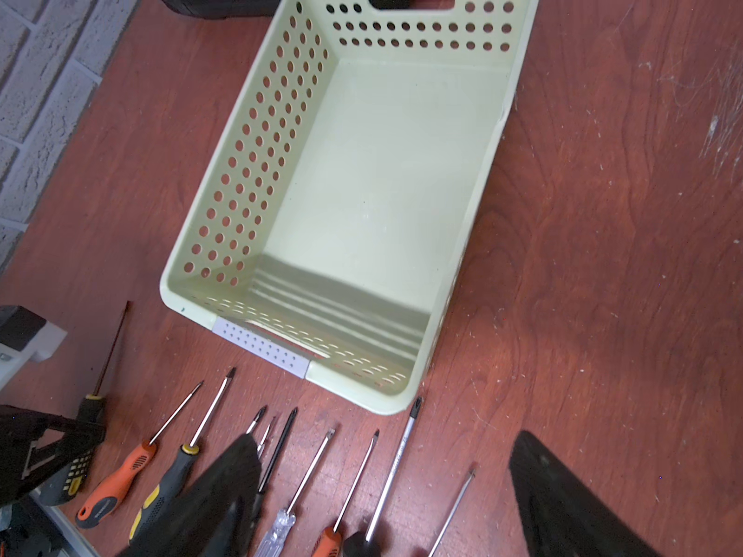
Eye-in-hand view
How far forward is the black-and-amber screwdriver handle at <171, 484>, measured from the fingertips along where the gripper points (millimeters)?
106
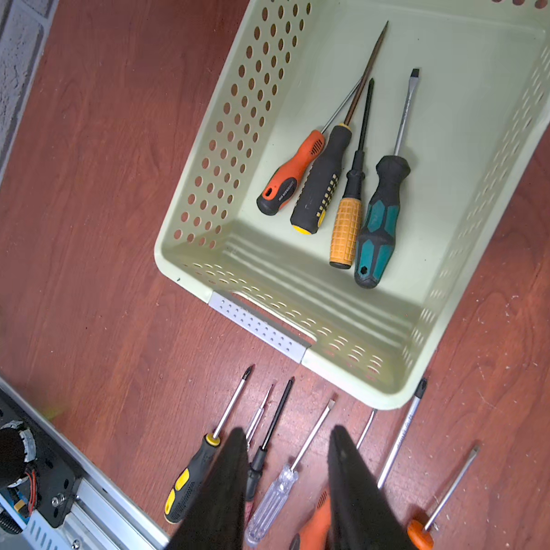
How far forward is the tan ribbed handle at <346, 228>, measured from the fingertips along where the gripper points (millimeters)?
186
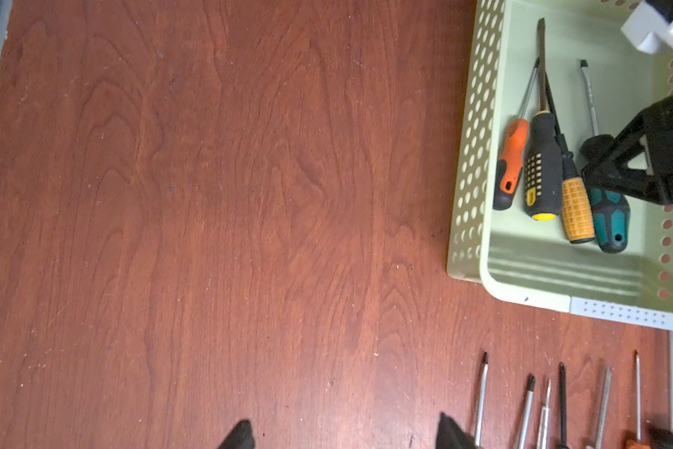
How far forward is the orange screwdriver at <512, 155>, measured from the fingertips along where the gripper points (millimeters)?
236
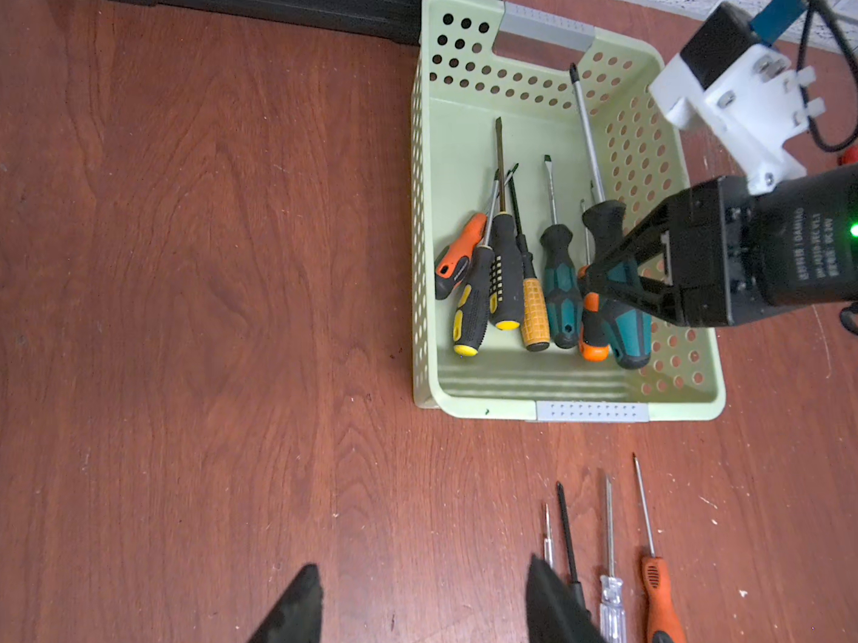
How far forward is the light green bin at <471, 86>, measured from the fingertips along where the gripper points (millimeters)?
371
